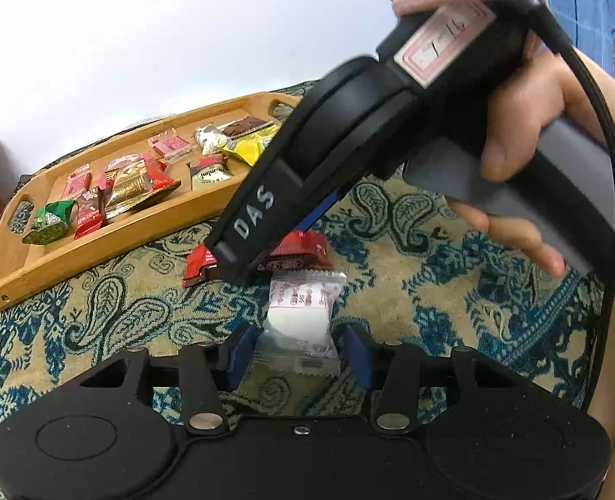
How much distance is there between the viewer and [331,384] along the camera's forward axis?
151mm

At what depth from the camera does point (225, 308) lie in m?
0.19

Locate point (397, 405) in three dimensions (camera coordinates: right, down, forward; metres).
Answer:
(0.021, 0.036, 0.065)

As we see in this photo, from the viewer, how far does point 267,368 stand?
0.522 ft

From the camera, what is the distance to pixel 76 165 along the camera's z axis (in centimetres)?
35.6

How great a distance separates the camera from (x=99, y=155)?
0.37 meters

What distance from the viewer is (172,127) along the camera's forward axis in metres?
0.41

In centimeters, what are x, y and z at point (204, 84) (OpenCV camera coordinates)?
(-21.1, -34.4, 57.2)

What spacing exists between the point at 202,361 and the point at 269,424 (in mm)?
36

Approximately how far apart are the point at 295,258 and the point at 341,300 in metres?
0.04

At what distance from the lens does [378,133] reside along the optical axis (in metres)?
0.07

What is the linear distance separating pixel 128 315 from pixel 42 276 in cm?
9.9

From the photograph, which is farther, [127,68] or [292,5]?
[292,5]

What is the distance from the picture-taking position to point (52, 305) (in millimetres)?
189

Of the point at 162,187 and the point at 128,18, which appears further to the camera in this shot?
the point at 128,18

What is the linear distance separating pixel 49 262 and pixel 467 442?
27.2 centimetres

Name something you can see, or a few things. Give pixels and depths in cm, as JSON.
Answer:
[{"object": "white candy", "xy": [299, 320], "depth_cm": 14.9}]

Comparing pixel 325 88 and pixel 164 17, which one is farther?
pixel 164 17
